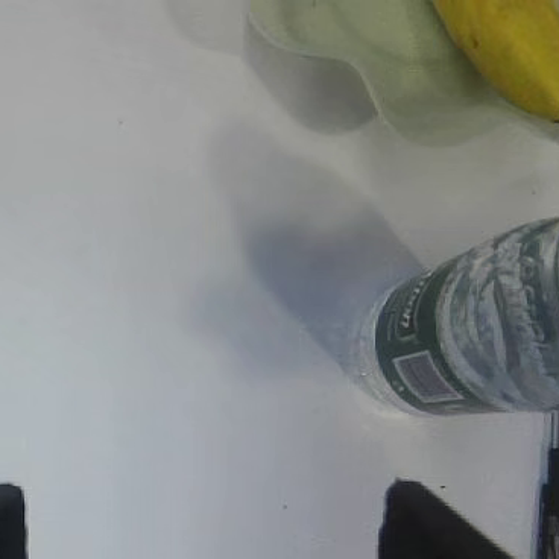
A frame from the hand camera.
- Pulling the bottle at column 524, row 336 to centre it in the picture: is the leading edge its right or left side?
- Left.
- When handing tools across in bottom-to-top image order, which of the bottle at column 524, row 336 or the banana at column 517, row 52 passes over first?
- The bottle.
